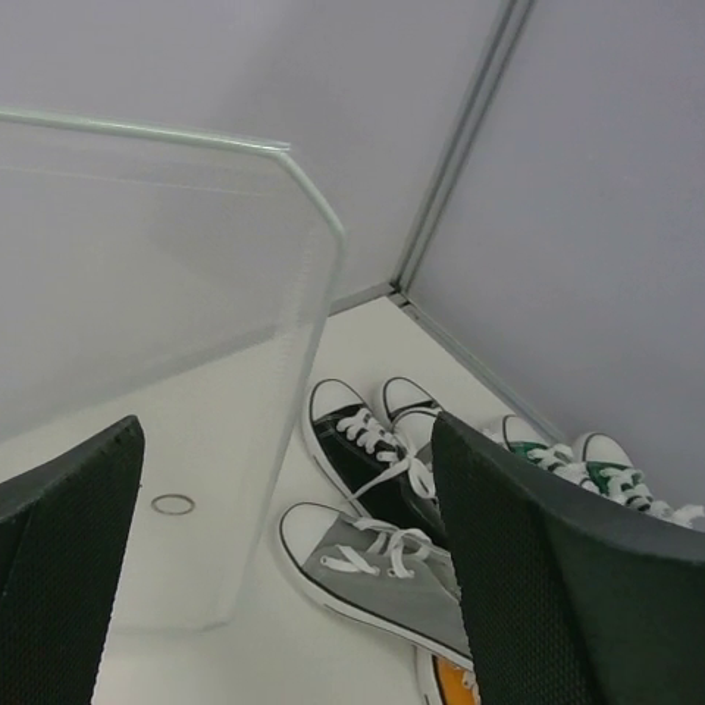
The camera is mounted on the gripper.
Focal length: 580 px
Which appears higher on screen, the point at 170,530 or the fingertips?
The fingertips.
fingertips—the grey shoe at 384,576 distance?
About 41.7 centimeters.
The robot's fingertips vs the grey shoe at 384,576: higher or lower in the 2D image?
Higher.
